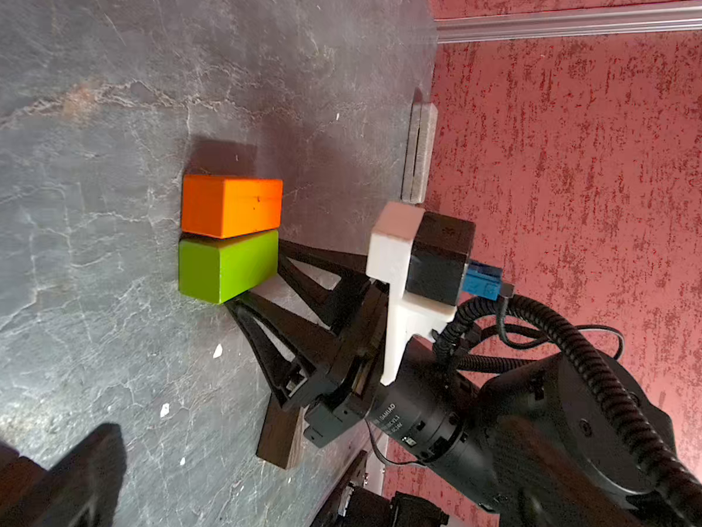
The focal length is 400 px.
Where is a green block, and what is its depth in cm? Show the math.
Position in the image: (222, 268)
Endpoints: (227, 238), (231, 297)
Size in pixels = √((231 - 227)² + (297 - 238)²) = 59 px
Real size ≈ 3.1 cm
Depth = focal length × real size / size in pixels = 400 × 3.1 / 59 = 21.0 cm
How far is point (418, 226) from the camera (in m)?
0.186
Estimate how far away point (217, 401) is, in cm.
27.2
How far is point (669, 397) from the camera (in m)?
0.659
